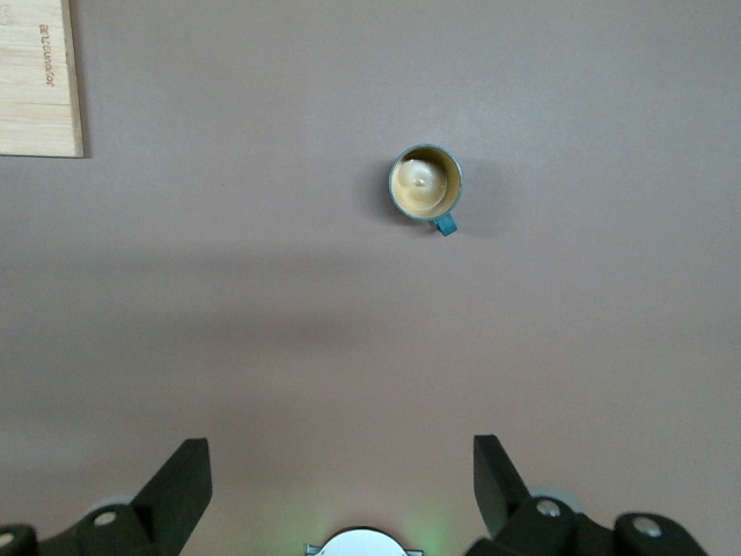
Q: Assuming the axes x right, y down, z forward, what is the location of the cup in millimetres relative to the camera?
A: (68, -132, 586)
